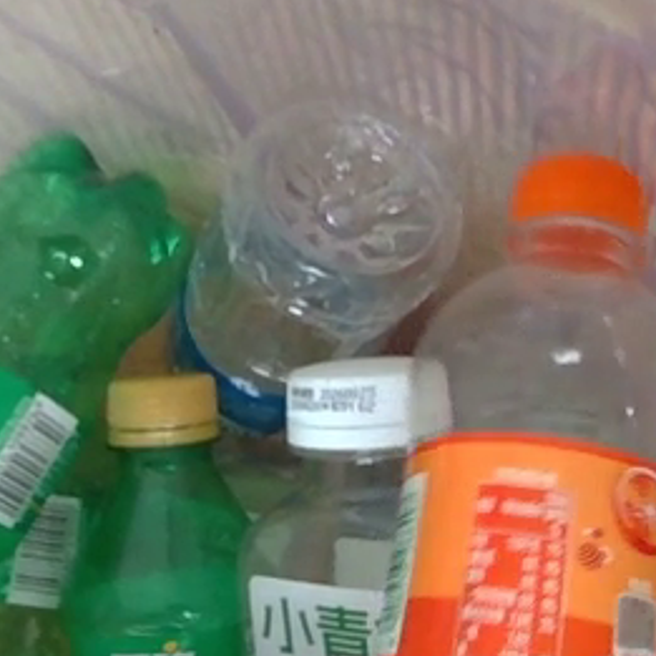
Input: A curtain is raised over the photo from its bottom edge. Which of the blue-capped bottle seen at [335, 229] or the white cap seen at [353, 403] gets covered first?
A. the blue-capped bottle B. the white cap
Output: B
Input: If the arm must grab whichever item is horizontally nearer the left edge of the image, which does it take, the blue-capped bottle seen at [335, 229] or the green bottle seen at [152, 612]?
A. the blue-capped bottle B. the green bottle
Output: B
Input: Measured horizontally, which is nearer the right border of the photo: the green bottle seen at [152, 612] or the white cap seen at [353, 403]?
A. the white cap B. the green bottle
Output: A
